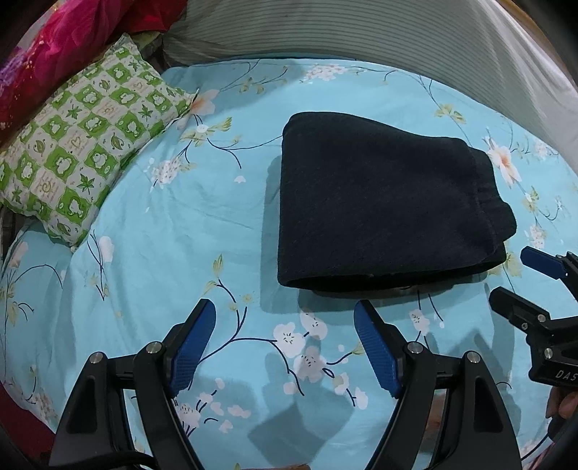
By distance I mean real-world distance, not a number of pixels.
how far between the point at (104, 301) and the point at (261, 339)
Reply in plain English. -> The point at (104, 301) and the point at (261, 339) are 16.9 centimeters apart.
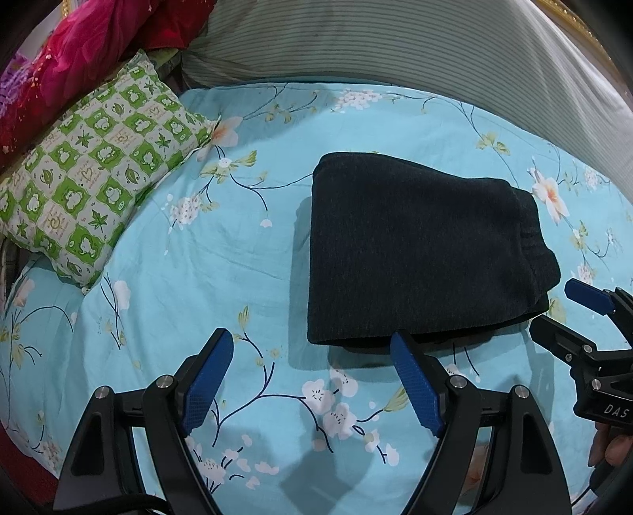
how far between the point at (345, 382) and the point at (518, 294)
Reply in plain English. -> The point at (345, 382) and the point at (518, 294) are 15.2 centimeters apart.
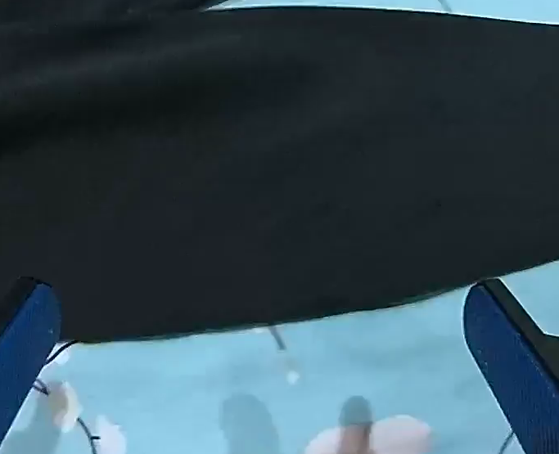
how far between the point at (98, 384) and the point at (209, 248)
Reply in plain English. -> The point at (98, 384) and the point at (209, 248) are 6.9 centimeters apart.
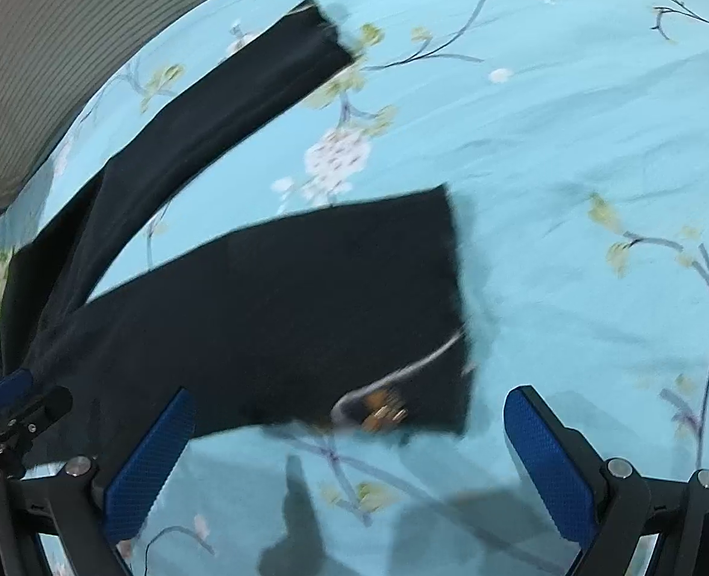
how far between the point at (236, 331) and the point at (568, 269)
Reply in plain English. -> The point at (236, 331) and the point at (568, 269) are 16.4 centimeters apart.
